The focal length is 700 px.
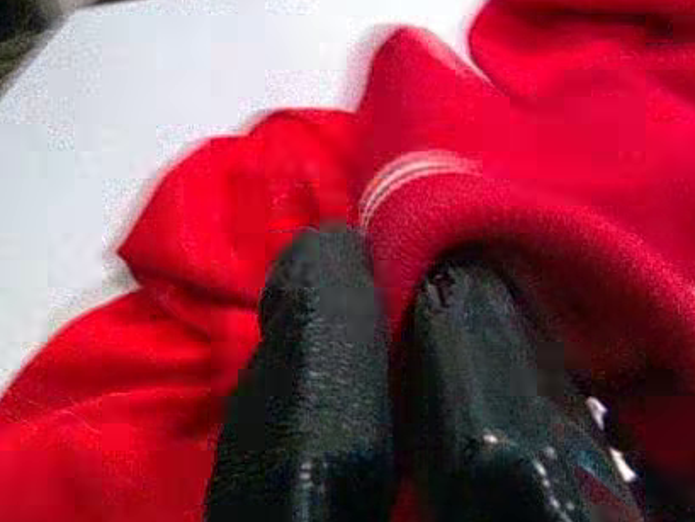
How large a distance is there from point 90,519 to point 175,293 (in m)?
0.081

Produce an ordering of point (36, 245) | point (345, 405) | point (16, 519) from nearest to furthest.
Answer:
point (345, 405), point (16, 519), point (36, 245)

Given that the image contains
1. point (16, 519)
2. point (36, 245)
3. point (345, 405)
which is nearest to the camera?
point (345, 405)

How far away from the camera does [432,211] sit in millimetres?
76

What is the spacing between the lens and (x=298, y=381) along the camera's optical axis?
0.062m

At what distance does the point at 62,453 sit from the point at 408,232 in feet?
0.627

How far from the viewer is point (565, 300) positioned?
78 millimetres

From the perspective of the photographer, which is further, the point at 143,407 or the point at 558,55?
the point at 558,55

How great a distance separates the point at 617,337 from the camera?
0.077 meters

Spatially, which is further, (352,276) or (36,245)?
(36,245)

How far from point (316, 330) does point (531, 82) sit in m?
0.316

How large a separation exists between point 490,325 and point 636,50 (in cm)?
35.7

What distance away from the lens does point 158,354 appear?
24.1 centimetres

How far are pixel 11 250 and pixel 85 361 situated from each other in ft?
0.505

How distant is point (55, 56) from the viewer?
581mm

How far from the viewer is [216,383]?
232 mm

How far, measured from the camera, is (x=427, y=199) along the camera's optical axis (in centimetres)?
7.8

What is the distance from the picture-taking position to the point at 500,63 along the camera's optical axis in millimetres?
371

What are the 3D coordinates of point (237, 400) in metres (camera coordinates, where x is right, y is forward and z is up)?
(-0.010, 0.066, -0.013)

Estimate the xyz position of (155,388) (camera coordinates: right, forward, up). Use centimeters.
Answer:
(-6.5, 23.5, -4.2)

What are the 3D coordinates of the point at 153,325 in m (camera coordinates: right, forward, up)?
(-0.071, 0.254, -0.023)

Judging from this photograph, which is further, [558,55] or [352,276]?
[558,55]
